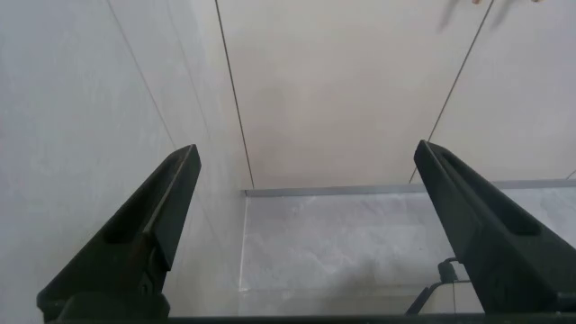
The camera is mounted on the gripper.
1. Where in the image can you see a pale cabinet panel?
(342, 90)
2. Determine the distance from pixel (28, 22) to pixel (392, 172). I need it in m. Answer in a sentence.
Going straight from pixel (28, 22) to pixel (392, 172) covers 0.679 m.
